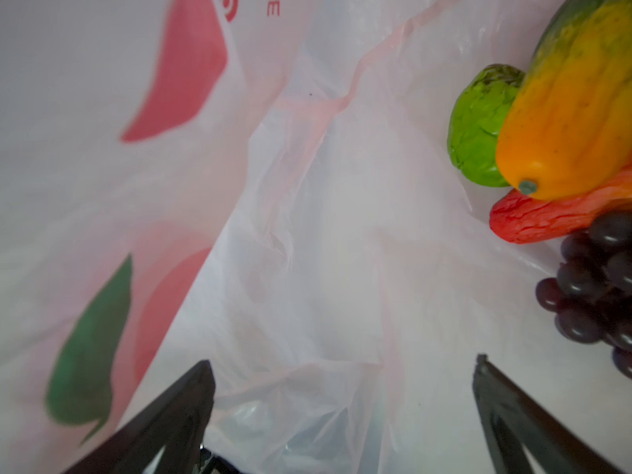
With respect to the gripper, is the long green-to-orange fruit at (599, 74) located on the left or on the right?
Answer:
Right
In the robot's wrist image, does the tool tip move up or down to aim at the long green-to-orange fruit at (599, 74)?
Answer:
Up
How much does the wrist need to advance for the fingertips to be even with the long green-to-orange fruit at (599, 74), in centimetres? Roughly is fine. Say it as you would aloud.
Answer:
Five centimetres
